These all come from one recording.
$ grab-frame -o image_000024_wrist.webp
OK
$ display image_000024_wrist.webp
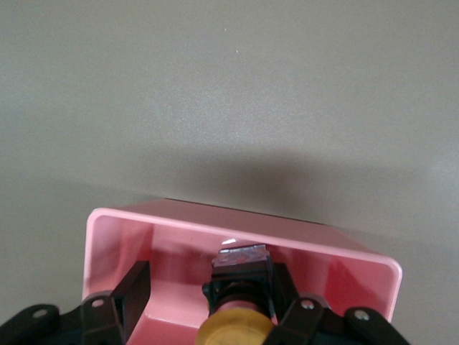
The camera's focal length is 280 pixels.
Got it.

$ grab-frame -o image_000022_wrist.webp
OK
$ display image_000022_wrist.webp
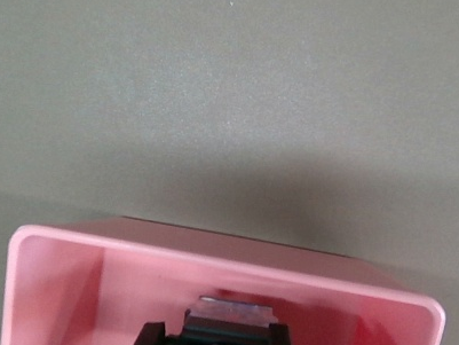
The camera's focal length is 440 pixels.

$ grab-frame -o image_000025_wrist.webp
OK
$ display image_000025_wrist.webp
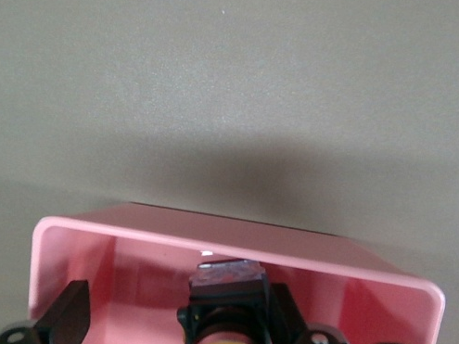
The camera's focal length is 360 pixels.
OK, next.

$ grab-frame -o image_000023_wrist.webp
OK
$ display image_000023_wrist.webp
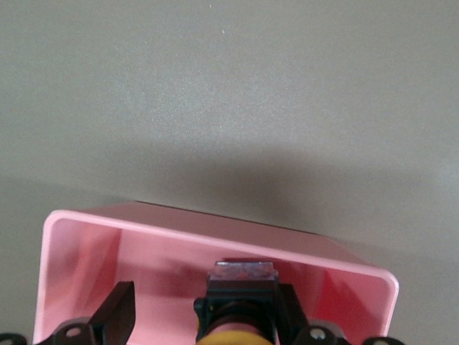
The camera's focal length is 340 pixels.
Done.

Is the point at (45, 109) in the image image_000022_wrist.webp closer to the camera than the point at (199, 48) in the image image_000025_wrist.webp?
No
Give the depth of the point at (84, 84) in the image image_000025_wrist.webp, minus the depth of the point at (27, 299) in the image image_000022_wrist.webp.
1.4 in
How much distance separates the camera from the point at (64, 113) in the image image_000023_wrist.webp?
~8.0 in
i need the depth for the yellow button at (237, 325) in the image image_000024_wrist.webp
~4.4 in
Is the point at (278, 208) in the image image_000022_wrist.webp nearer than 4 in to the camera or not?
No
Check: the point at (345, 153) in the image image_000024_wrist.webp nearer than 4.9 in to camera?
No
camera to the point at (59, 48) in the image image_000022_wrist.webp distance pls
~8.4 in
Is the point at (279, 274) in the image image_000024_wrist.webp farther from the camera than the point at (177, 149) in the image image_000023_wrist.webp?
No
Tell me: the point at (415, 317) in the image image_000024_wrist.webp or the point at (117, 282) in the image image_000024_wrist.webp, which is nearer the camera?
The point at (117, 282) in the image image_000024_wrist.webp
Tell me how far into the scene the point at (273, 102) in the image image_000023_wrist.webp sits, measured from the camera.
~7.7 in
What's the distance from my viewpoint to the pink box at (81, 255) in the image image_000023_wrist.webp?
~6.3 in
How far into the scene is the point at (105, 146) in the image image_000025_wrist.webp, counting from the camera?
~7.6 in
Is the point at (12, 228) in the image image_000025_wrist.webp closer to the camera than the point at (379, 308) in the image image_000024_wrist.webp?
No
